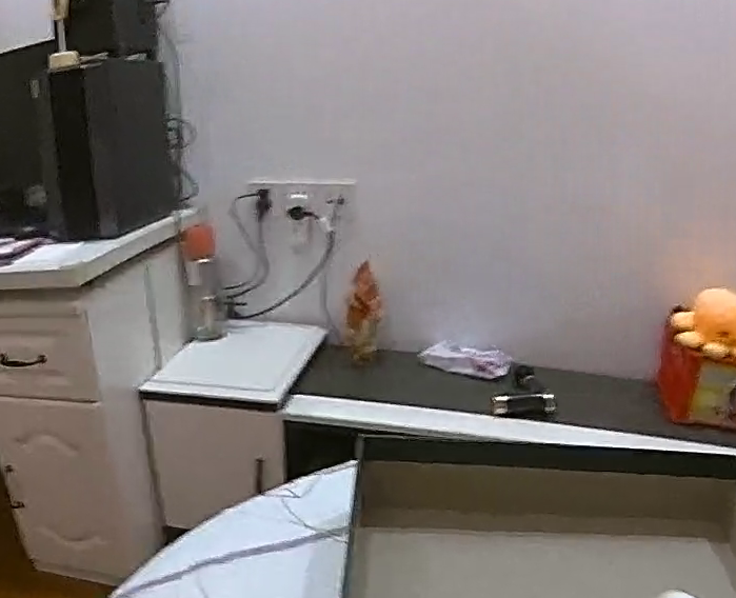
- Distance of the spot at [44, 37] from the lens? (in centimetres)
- 144.7 centimetres
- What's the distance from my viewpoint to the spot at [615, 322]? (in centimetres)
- 143.3 centimetres
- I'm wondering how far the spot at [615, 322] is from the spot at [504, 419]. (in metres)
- 0.428 metres
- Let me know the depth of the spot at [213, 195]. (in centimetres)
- 151.2 centimetres
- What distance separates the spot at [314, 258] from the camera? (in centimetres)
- 150.9 centimetres
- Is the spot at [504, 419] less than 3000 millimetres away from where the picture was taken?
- Yep
